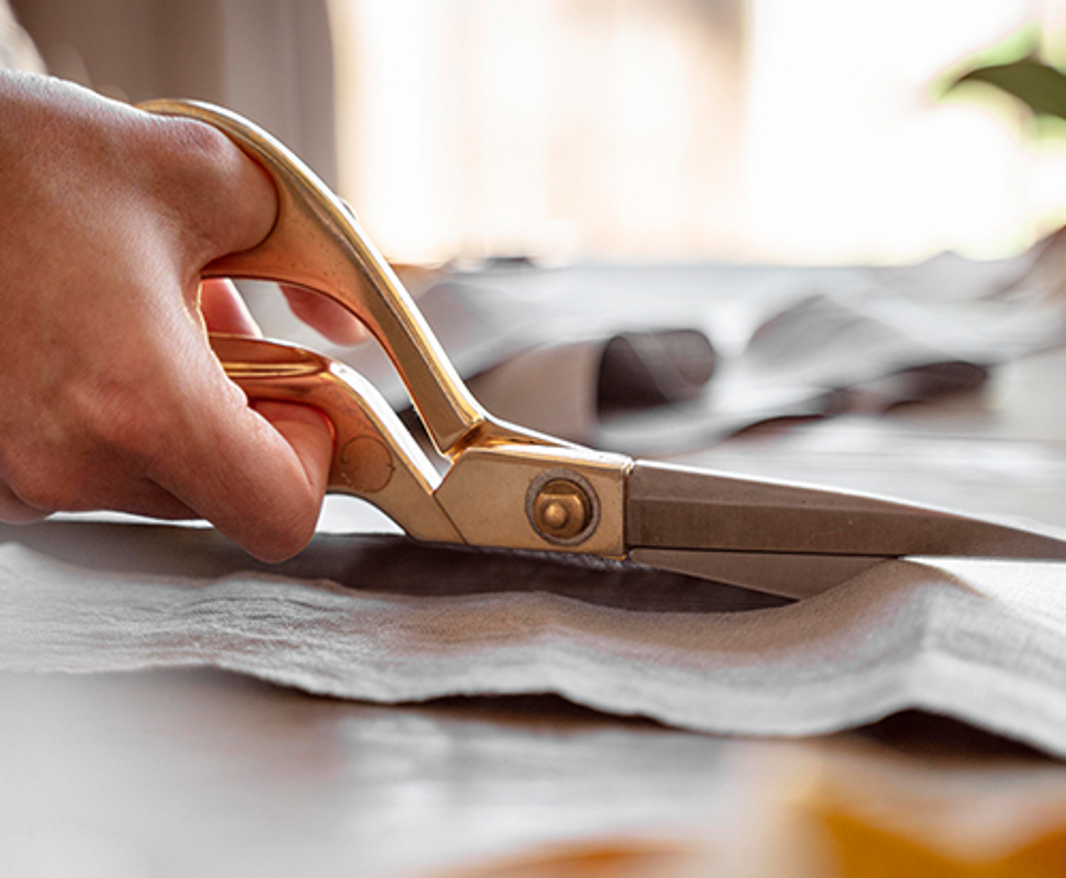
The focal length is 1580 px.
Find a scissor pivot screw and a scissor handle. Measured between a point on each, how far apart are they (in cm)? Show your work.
Scissor pivot screw: at (561, 510), depth ≈ 33.8 cm
Scissor handle: at (350, 280), depth ≈ 36.3 cm
Difference across the image ≈ 7.1 cm
Depth difference = 36.3 - 33.8 = 2.5 cm
Total distance = √(difference across the image² + depth difference²) = √(7.1² + 2.5²) = 7.5 cm
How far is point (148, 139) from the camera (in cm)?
32.6
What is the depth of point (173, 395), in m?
0.316
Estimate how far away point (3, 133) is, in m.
0.314
